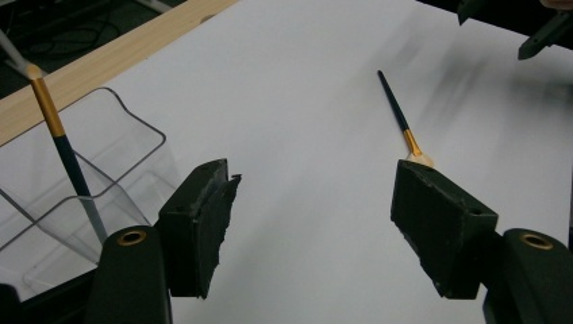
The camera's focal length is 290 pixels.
The depth of the spot at pixel (289, 215) minus the depth of the spot at pixel (230, 296) comes out to 4.2 cm.
The vector from the spot at pixel (230, 296) to the spot at pixel (387, 222) has a length of 14.9 cm.
Measured point to point, the spot at pixel (538, 87) and the spot at pixel (150, 168) are 49.2 cm apart.
